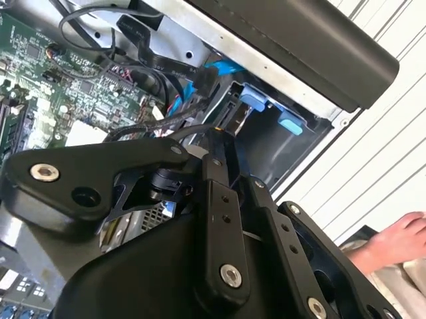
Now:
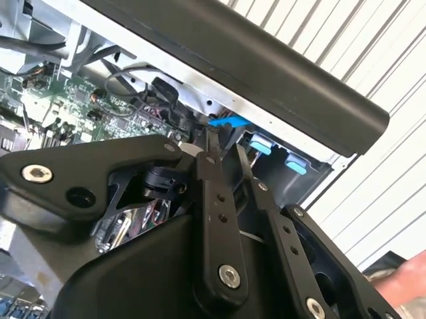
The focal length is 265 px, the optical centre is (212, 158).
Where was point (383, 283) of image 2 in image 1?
[355, 255]
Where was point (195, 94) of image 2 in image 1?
[171, 43]
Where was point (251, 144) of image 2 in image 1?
[241, 98]
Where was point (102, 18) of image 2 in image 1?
out of view
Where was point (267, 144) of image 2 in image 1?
[260, 99]
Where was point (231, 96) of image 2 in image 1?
[220, 32]
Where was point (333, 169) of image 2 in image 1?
[332, 127]
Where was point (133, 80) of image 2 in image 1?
[97, 35]
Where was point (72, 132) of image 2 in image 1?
[26, 98]
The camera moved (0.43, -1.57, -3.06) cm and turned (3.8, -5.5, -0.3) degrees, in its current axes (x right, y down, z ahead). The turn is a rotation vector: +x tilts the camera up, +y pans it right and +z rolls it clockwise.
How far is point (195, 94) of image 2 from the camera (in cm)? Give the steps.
Match in image 1: (171, 43)
Lens distortion: small
Without the rotation = (171, 43) rotated by (-3.8, 5.5, 0.3) degrees = (198, 64)
Disparity in y = 64 - 94 = -30 px
Pixels from centre = 64 - 158 = -94 px
Depth = (focal length × move down - pixels from centre × move ahead) / disparity = (265 × (-1.57) - (-94) × (-3.06)) / (-30) = (-416.05 - 287.64) / (-30) = -703.69 / (-30) = 23.5 cm
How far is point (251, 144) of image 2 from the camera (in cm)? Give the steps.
Match in image 1: (241, 98)
Lens distortion: small
Without the rotation = (241, 98) rotated by (-3.8, 5.5, 0.3) degrees = (267, 116)
Disparity in y = 116 - 144 = -28 px
Pixels from centre = 116 - 158 = -42 px
Depth = (focal length × move down - pixels from centre × move ahead) / disparity = (265 × (-1.57) - (-42) × (-3.06)) / (-28) = (-416.05 - 128.52) / (-28) = -544.57 / (-28) = 19.4 cm
